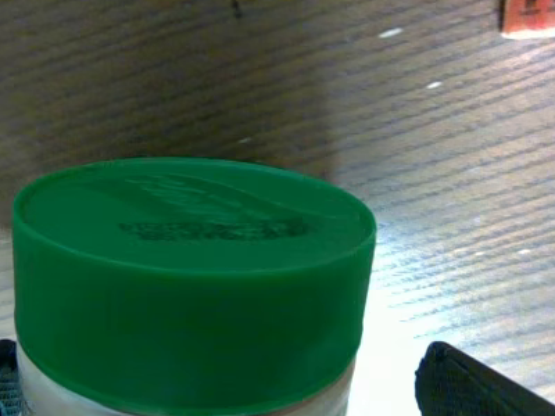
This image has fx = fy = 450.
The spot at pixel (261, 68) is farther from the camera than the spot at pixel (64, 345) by 44 mm.
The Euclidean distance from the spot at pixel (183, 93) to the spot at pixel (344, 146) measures 44 mm.
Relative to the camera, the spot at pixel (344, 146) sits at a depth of 121 mm.
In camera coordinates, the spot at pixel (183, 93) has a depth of 109 mm.
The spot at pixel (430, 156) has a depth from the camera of 126 mm.
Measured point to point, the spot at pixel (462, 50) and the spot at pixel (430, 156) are 27 mm apart.
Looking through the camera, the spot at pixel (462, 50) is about 118 mm away.
